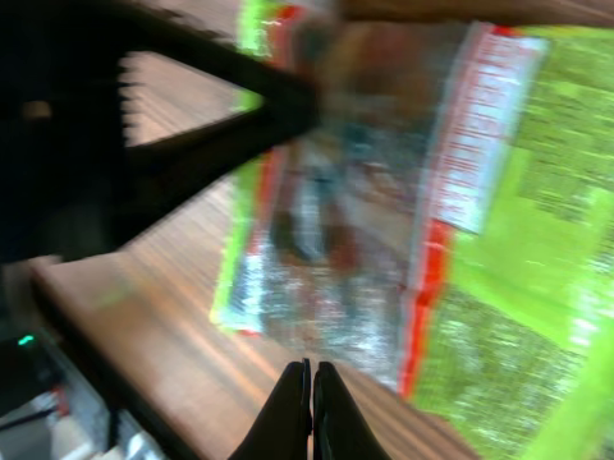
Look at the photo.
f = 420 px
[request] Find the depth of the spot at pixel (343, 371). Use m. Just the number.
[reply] 0.191
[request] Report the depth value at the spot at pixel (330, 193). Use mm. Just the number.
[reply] 150
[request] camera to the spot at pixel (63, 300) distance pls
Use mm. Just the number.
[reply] 360
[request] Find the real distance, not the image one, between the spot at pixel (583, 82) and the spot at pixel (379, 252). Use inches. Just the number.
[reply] 3.0
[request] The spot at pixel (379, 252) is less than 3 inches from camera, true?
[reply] Nope
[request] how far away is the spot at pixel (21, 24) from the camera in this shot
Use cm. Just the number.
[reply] 7.7
